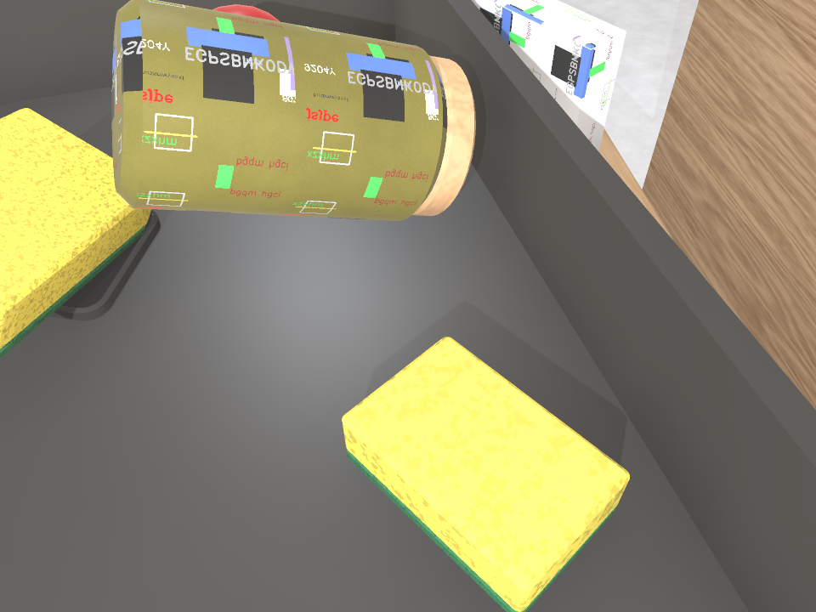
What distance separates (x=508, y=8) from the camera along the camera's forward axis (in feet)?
1.20

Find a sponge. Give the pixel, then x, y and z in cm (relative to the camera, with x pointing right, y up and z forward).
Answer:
(484, 471), at (2.5, -5.5, 23.0)

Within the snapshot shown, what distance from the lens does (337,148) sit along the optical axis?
282mm

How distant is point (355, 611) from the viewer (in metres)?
0.23

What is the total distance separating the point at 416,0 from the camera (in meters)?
0.42

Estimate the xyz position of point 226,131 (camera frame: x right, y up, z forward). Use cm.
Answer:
(-6.9, 6.6, 26.1)

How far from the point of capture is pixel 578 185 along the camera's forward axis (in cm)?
27.2

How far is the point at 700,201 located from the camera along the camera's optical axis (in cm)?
98.4

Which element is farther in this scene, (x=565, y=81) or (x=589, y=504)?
(x=565, y=81)

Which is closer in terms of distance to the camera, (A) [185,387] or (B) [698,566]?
(B) [698,566]

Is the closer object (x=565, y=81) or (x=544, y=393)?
(x=544, y=393)

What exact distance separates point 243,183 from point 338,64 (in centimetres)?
6.2

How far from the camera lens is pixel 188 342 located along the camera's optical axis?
1.000 ft

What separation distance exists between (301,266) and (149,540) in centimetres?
14.3

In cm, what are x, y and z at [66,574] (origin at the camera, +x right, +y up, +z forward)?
(-11.7, -9.2, 23.7)

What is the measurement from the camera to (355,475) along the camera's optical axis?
0.854 ft

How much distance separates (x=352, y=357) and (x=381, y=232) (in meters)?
0.08

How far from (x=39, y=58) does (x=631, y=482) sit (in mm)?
413
